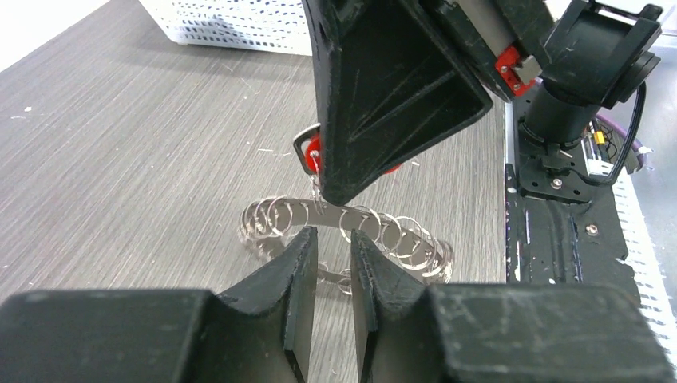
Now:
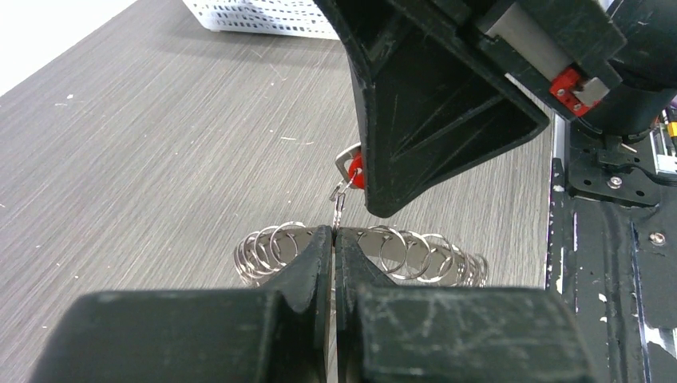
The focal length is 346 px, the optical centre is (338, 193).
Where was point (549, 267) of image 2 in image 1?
[508, 259]
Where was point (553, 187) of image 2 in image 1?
[507, 189]
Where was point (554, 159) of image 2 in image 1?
[506, 165]
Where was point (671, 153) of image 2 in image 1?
[597, 158]
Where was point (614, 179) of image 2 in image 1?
[556, 181]
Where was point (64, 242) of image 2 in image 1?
[36, 261]
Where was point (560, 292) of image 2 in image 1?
[518, 280]
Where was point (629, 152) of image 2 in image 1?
[566, 158]
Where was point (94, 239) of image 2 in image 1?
[70, 256]
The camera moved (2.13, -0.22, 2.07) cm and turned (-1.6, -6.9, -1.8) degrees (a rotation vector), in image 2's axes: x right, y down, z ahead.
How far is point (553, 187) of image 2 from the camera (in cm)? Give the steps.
In image 1: (507, 189)
Lens distortion: small
With the camera's turn undone = (507, 189) rotated by (1.6, 6.9, 1.8) degrees = (562, 185)
Shift in x = 562 - 553 = 9 px, too small to triangulate
Depth ~ 31.6 cm
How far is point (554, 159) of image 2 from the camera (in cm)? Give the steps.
In image 1: (506, 165)
Lens distortion: small
With the camera's turn undone = (506, 165) rotated by (1.6, 6.9, 1.8) degrees = (563, 159)
Shift in x = 563 - 554 = 9 px, too small to triangulate
Depth ~ 33.4 cm
